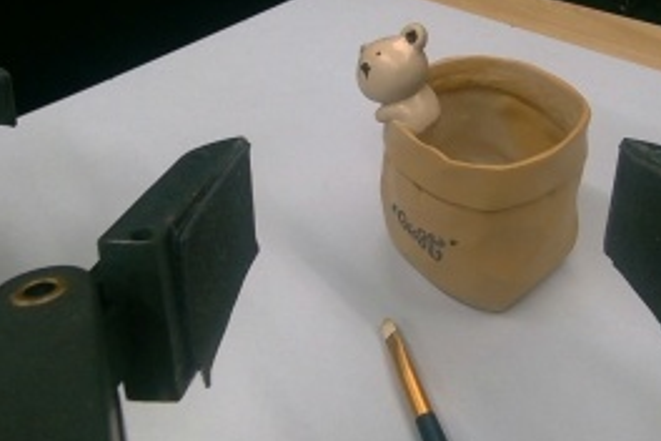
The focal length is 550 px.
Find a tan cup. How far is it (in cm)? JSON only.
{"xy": [479, 176], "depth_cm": 17.7}
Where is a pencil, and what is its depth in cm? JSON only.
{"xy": [406, 372], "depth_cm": 19.8}
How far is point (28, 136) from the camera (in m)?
0.370
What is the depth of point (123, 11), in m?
0.742
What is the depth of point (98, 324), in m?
0.059
